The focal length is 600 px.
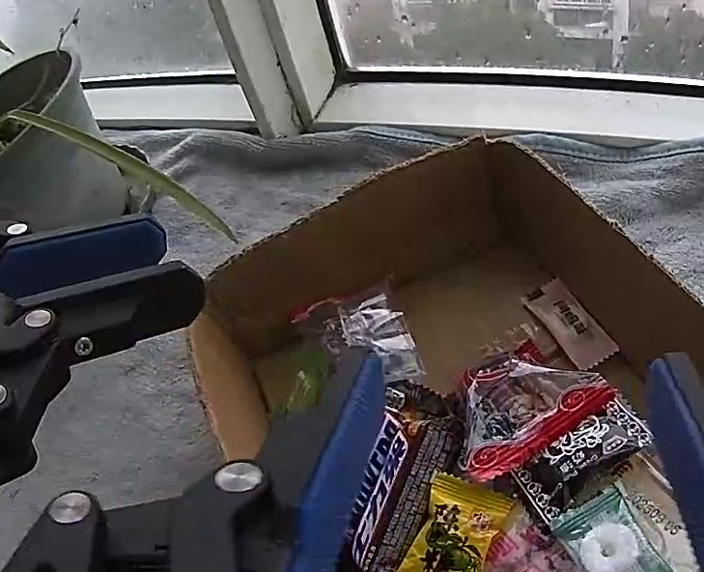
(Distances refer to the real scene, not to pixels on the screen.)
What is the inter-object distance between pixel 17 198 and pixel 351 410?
313mm

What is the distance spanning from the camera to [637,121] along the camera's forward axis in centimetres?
31.7

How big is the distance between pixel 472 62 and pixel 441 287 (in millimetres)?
162

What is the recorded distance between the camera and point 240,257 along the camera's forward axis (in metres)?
0.267

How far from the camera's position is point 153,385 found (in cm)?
32.0

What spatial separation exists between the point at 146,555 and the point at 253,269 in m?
0.205

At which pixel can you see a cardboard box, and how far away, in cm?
(585,219), 23.5 cm

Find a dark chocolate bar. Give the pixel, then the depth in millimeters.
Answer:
[391, 489], 202 millimeters

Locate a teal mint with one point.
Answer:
(619, 552)

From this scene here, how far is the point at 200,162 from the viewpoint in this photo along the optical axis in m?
0.429

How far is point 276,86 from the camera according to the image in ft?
1.246

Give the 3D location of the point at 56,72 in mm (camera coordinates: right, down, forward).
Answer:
(-221, -139, 372)

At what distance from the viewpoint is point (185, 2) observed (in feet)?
1.350

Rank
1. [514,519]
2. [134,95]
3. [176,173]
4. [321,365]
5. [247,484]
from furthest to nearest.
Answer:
1. [134,95]
2. [176,173]
3. [321,365]
4. [514,519]
5. [247,484]

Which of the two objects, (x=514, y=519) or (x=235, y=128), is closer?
(x=514, y=519)

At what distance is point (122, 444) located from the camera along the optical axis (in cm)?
30.2

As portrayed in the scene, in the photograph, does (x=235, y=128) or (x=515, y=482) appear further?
(x=235, y=128)

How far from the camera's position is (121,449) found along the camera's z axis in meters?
0.301

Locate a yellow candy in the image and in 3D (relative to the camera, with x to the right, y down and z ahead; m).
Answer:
[454, 544], at (0.029, 0.085, 0.182)

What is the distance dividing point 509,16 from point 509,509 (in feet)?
0.923

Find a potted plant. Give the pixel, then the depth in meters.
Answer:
(15, 141), 0.302 meters

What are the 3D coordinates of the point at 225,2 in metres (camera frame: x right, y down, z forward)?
(-0.083, -0.161, 0.321)
